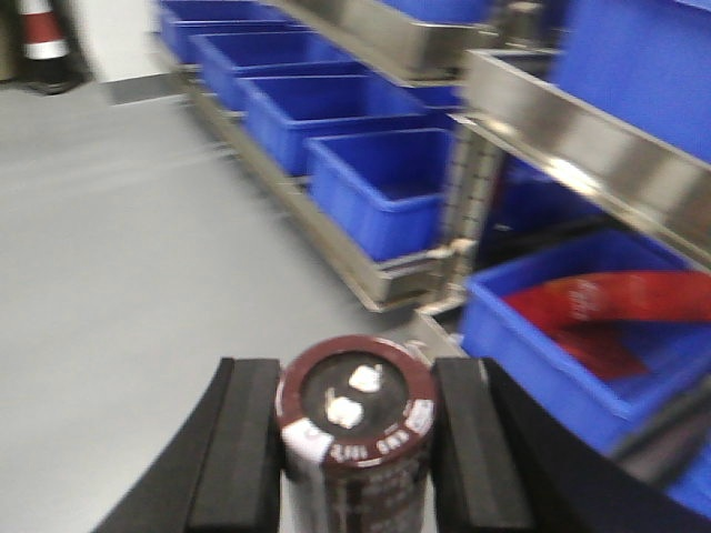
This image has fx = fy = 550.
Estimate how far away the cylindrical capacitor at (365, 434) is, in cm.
10.7
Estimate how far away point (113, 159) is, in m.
2.137
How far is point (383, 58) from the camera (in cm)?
99.8
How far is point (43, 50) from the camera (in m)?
2.401
